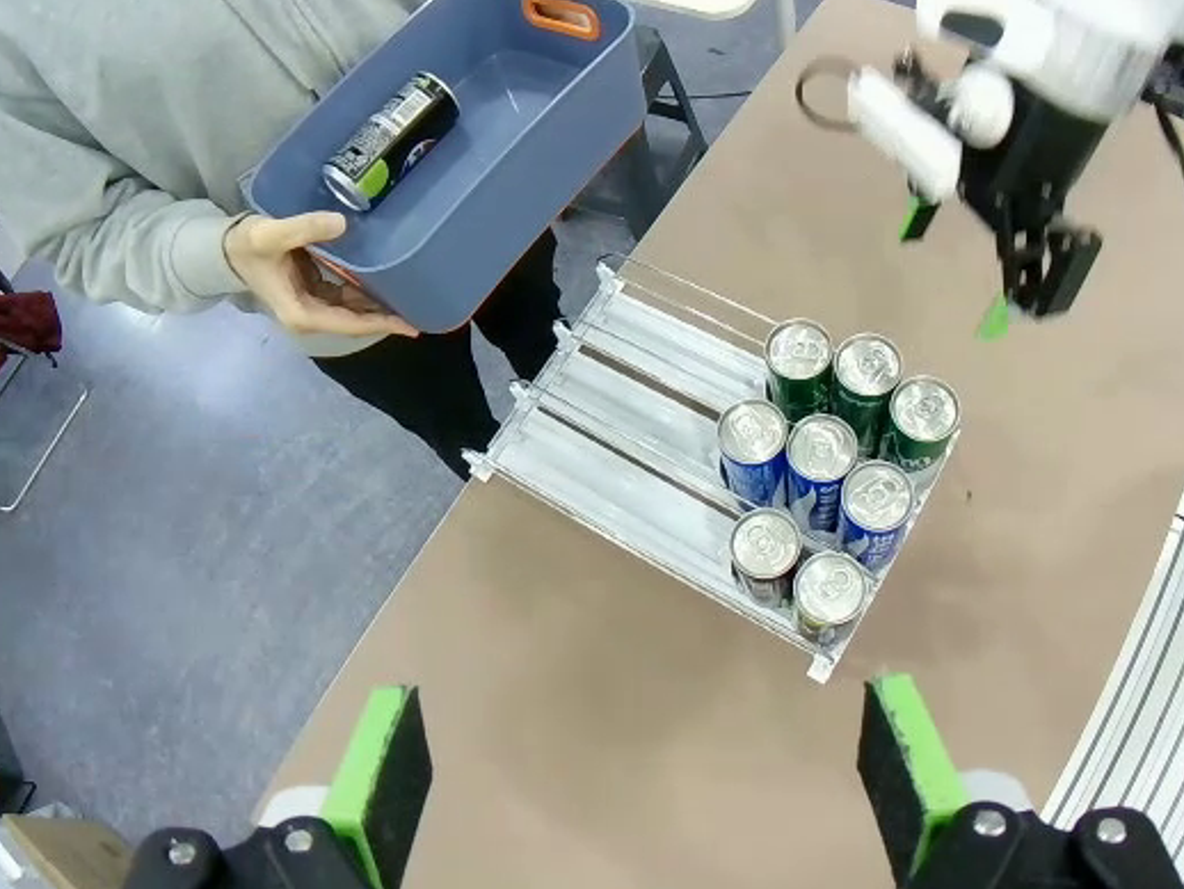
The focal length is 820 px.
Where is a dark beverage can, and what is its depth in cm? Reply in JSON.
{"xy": [766, 542], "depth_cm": 57.5}
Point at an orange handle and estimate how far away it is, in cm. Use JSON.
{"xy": [547, 12], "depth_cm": 62.0}
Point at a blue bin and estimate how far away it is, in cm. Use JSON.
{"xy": [497, 172], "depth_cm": 53.6}
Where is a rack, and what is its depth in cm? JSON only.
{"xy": [609, 439], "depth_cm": 75.5}
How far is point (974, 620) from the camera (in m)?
0.64
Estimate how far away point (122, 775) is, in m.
1.63
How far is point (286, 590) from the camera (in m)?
1.75
